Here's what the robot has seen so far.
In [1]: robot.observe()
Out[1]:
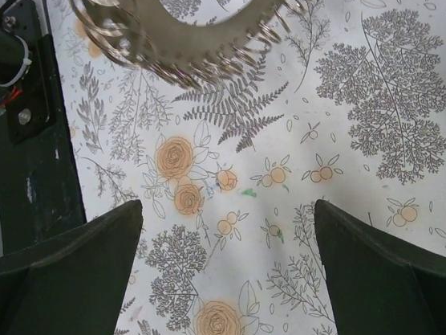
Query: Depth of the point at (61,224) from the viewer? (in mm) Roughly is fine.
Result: I'd say 334 mm.
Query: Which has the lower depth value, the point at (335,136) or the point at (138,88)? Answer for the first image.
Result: Should be the point at (335,136).
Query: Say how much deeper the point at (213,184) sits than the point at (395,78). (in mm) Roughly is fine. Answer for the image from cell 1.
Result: Something like 44 mm.
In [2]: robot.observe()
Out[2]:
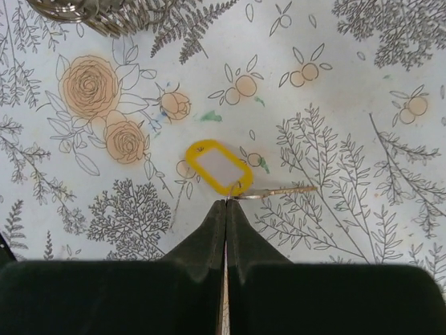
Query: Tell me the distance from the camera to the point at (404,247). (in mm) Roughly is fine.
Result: Depth: 176 mm.
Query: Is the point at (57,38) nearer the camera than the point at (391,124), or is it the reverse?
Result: The point at (391,124) is nearer.
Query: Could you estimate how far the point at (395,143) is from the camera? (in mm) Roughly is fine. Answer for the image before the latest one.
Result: It's about 219 mm away.
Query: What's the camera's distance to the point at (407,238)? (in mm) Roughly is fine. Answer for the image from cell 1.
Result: It's about 206 mm away.
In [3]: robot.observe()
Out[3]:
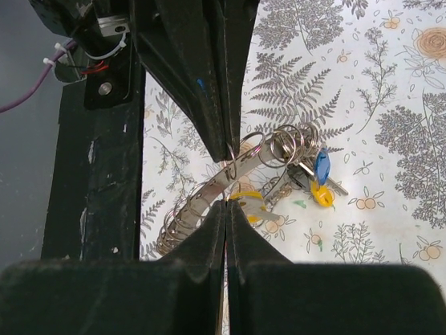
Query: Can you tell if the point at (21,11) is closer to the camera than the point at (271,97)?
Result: No
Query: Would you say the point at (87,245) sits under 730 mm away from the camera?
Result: Yes
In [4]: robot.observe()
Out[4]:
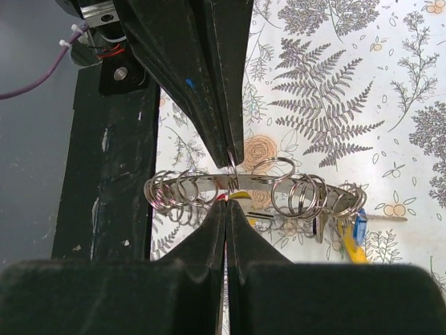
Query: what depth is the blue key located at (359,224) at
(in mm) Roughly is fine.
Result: That's 253 mm.
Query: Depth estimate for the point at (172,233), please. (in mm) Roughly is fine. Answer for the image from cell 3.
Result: I'd say 196 mm.
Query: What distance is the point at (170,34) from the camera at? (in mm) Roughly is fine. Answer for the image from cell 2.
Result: Looks like 187 mm.
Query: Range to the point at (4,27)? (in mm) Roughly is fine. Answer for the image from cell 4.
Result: 547 mm, roughly.
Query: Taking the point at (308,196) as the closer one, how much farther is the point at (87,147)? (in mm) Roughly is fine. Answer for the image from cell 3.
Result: Roughly 104 mm.
